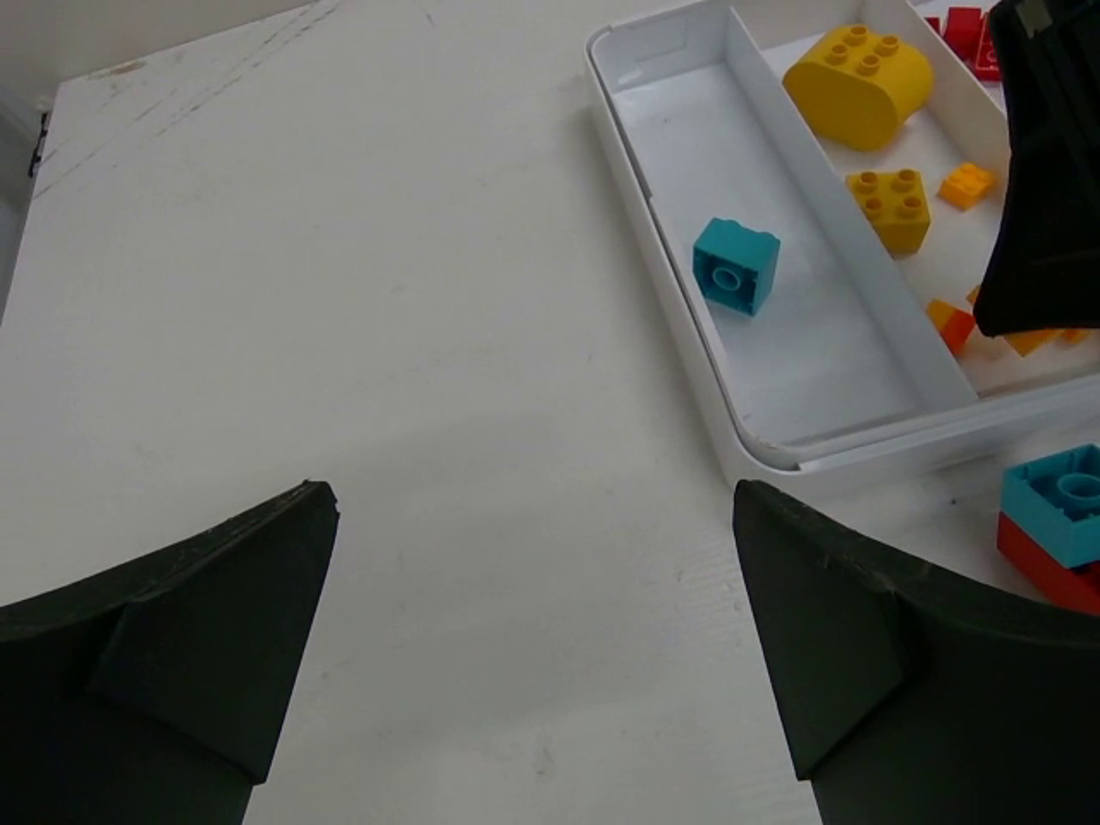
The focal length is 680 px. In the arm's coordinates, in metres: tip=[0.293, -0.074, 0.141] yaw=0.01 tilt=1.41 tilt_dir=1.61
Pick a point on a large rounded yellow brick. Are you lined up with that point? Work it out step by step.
Large rounded yellow brick: at (856, 85)
Where the gripper would land if lowered straight down: (599, 627)
Offset right in the picture: about 0.135 m
Offset up in the picture: about 0.232 m
Picture right, in the arm's axes = (cos(yaw), sin(yaw)) = (cos(0.01), sin(0.01)) = (1.000, 0.010)
Picture up, in the arm's axes = (-sin(yaw), cos(yaw)) = (-0.010, 1.000)
Move = offset right * picture right + offset up * picture up = 0.135 * (1.000, 0.010) + 0.232 * (-0.010, 1.000) = (0.133, 0.233) m
Goal = tip + move = (0.293, -0.074) + (0.133, 0.233) = (0.426, 0.159) m
Distance to move = sqrt(0.133^2 + 0.233^2) = 0.268 m
Lined up (within 0.02 m)? 0.268 >= 0.02, so no
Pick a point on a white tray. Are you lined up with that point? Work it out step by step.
White tray: at (831, 391)
Where the gripper would land if lowered straight down: (599, 627)
Offset right in the picture: about 0.101 m
Offset up in the picture: about 0.089 m
Picture right, in the arm's axes = (cos(yaw), sin(yaw)) = (cos(0.01), sin(0.01)) = (1.000, 0.010)
Picture up, in the arm's axes = (-sin(yaw), cos(yaw)) = (-0.010, 1.000)
Move = offset right * picture right + offset up * picture up = 0.101 * (1.000, 0.010) + 0.089 * (-0.010, 1.000) = (0.100, 0.090) m
Goal = tip + move = (0.293, -0.074) + (0.100, 0.090) = (0.393, 0.016) m
Distance to move = sqrt(0.100^2 + 0.090^2) = 0.135 m
Lined up (within 0.02 m)? 0.135 >= 0.02, so no
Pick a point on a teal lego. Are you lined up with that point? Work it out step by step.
Teal lego: at (734, 258)
Where the gripper would land if lowered straight down: (599, 627)
Offset right in the picture: about 0.066 m
Offset up in the picture: about 0.137 m
Picture right, in the arm's axes = (cos(yaw), sin(yaw)) = (cos(0.01), sin(0.01)) = (1.000, 0.010)
Picture up, in the arm's axes = (-sin(yaw), cos(yaw)) = (-0.010, 1.000)
Move = offset right * picture right + offset up * picture up = 0.066 * (1.000, 0.010) + 0.137 * (-0.010, 1.000) = (0.065, 0.138) m
Goal = tip + move = (0.293, -0.074) + (0.065, 0.138) = (0.358, 0.064) m
Distance to move = sqrt(0.065^2 + 0.138^2) = 0.153 m
Lined up (within 0.02 m)? 0.153 >= 0.02, so no
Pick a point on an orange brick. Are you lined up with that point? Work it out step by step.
Orange brick: at (968, 184)
Where the gripper would land if lowered straight down: (599, 627)
Offset right in the picture: about 0.179 m
Offset up in the picture: about 0.184 m
Picture right, in the arm's axes = (cos(yaw), sin(yaw)) = (cos(0.01), sin(0.01)) = (1.000, 0.010)
Picture up, in the arm's axes = (-sin(yaw), cos(yaw)) = (-0.010, 1.000)
Move = offset right * picture right + offset up * picture up = 0.179 * (1.000, 0.010) + 0.184 * (-0.010, 1.000) = (0.177, 0.186) m
Goal = tip + move = (0.293, -0.074) + (0.177, 0.186) = (0.470, 0.112) m
Distance to move = sqrt(0.177^2 + 0.186^2) = 0.257 m
Lined up (within 0.02 m)? 0.257 >= 0.02, so no
